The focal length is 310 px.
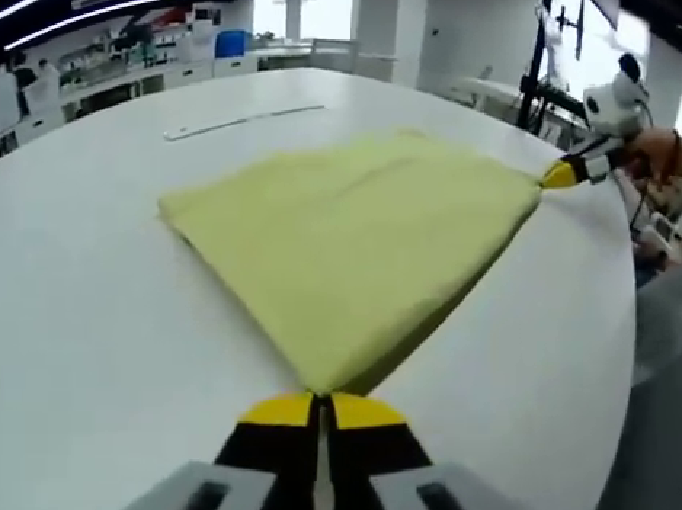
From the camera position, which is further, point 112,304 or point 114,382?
point 112,304

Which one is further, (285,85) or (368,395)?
(285,85)

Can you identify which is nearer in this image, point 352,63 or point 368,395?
point 368,395

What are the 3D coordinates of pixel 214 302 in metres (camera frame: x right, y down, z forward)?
(-0.073, 0.028, 0.167)

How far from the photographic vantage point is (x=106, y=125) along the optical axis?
492 millimetres

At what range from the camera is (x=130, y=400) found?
0.113 meters

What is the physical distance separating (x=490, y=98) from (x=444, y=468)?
264.0cm

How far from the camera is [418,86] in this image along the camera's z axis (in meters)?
4.291

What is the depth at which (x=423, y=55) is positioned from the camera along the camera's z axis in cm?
438.2

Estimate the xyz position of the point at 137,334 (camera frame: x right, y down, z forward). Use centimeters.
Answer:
(-11.5, 4.5, 14.3)

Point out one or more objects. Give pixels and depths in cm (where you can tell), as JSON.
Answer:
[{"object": "pale yellow garment", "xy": [355, 243], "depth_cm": 20.4}, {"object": "stand", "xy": [537, 83], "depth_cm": 69.8}, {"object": "white table", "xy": [28, 343]}]

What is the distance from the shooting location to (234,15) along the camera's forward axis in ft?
15.964

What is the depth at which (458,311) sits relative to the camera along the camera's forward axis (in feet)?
0.581

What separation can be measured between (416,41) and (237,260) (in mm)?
4960

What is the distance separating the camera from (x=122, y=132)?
43.0 centimetres

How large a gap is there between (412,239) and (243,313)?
0.410 feet

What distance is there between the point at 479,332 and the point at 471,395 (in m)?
0.043

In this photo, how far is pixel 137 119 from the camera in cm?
49.8
